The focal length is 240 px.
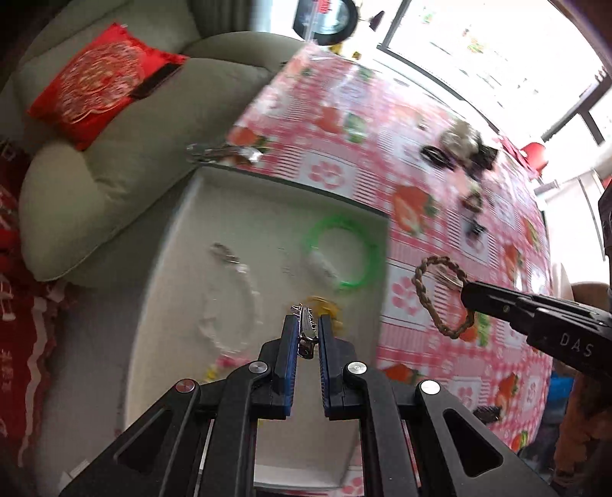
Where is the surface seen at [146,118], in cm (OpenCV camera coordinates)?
(-37.0, -32.7, 36.9)

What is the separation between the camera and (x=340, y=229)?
0.257m

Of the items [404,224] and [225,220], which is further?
[404,224]

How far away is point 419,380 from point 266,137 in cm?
36.8

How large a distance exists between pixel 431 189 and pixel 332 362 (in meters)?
0.335

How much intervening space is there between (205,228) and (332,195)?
5.33 inches

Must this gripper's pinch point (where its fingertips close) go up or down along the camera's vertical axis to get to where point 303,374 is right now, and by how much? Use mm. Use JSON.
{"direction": "down", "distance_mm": 71}

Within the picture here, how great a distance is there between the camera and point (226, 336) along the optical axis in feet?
0.651

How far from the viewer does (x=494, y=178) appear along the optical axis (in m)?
0.396

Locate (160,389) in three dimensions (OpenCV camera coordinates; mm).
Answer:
(-141, 123, 169)

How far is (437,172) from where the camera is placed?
0.339m

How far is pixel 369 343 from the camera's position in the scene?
208 millimetres

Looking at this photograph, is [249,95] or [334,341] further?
[249,95]

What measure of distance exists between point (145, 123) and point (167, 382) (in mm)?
518

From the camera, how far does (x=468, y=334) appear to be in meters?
0.257

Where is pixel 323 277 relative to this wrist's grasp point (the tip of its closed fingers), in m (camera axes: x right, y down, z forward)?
(0.015, -0.018, 0.105)

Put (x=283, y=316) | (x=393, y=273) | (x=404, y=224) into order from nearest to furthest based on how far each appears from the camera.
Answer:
(x=283, y=316) < (x=393, y=273) < (x=404, y=224)

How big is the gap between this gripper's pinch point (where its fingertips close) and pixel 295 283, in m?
0.099

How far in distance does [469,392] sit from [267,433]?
0.268 metres

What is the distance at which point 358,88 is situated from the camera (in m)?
0.381

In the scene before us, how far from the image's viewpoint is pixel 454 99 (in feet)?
4.916

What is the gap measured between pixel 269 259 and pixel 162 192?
37.6 centimetres

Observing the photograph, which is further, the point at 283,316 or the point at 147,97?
the point at 147,97

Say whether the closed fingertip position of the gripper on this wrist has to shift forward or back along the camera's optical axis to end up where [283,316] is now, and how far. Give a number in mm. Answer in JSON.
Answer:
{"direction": "forward", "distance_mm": 85}

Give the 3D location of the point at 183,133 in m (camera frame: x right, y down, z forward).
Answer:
(-0.264, -0.269, 0.393)

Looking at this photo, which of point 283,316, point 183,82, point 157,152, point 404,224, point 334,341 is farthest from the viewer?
point 183,82

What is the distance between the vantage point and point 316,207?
25.1 centimetres
